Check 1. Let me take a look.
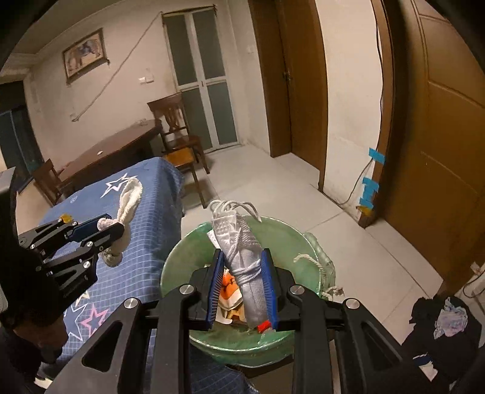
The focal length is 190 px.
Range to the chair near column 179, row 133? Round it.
About 2.1m.
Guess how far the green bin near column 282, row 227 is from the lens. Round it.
About 0.3m.
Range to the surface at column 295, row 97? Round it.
About 1.7m.
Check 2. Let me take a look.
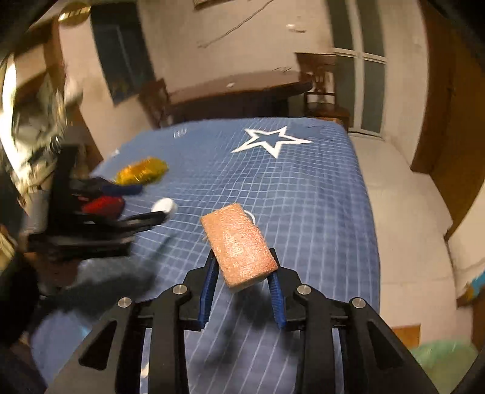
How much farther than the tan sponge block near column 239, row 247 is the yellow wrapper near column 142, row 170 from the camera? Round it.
About 0.2m.
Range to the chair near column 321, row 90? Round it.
About 1.5m.
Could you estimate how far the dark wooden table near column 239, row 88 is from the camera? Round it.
About 0.8m.
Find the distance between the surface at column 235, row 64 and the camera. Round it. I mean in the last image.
About 1.6m.
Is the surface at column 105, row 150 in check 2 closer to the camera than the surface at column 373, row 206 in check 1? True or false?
False.
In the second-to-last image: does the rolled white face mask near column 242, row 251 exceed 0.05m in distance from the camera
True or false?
True.
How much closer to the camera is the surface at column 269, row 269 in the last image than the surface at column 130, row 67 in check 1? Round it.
1.3m.
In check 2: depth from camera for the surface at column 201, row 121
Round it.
About 0.5m.
